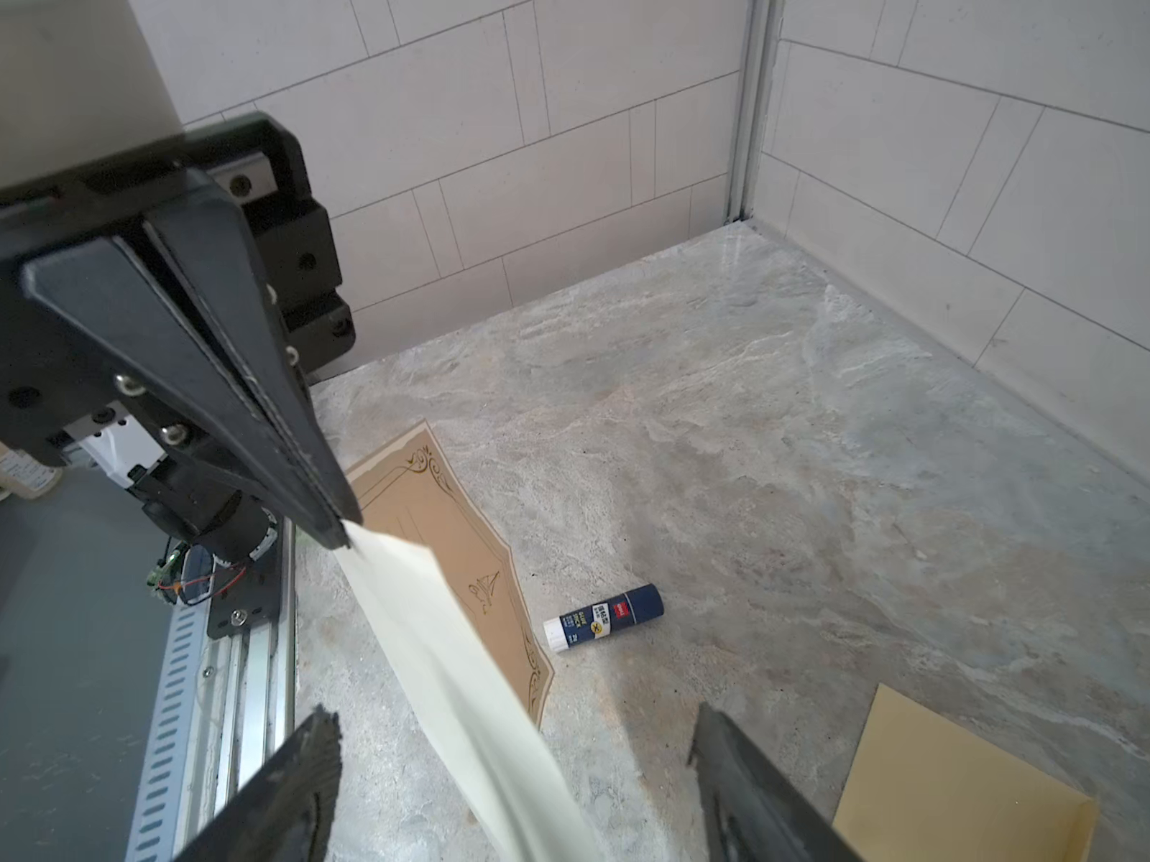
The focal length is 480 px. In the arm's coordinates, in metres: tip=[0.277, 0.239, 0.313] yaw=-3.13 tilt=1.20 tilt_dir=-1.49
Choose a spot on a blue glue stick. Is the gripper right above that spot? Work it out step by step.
Blue glue stick: at (635, 605)
Going straight down, the gripper lands at: (507, 742)
Offset right in the picture ≈ 0.056 m
Offset up in the picture ≈ 0.155 m
Picture right, in the arm's axes = (cos(yaw), sin(yaw)) = (cos(-3.13), sin(-3.13)) = (-1.000, -0.012)
Picture up, in the arm's axes = (-sin(yaw), cos(yaw)) = (0.012, -1.000)
Move = offset right · picture right + offset up · picture up = 0.056 · (-1.000, -0.012) + 0.155 · (0.012, -1.000) = (-0.054, -0.156) m
New position = tip + move = (0.277, 0.239) + (-0.054, -0.156) = (0.223, 0.083) m
Length of the move = √((-0.054)² + (-0.156)²) = 0.165 m
Lined up (within 0.02 m)? 0.165 ≥ 0.02, so no
